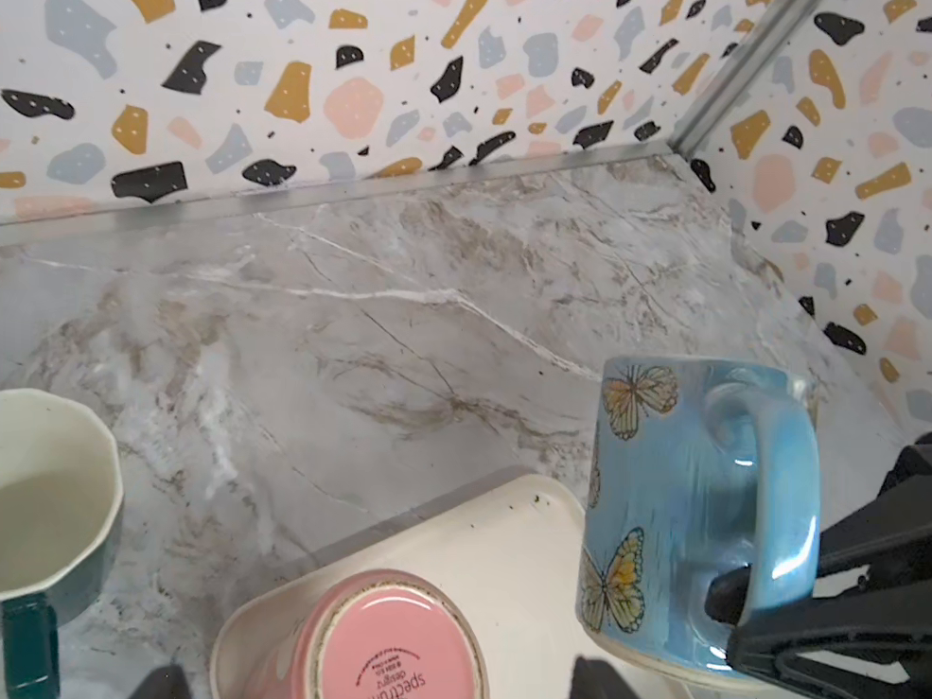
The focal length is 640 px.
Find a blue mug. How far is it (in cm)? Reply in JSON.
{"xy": [664, 490], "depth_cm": 24.1}
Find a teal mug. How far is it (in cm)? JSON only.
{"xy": [3, 490], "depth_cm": 29.4}
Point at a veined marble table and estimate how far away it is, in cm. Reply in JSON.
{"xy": [276, 335], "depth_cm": 46.5}
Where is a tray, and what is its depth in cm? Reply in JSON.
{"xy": [512, 532], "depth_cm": 44.0}
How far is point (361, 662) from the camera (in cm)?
25.6
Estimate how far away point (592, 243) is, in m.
0.638
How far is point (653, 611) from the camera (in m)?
0.239
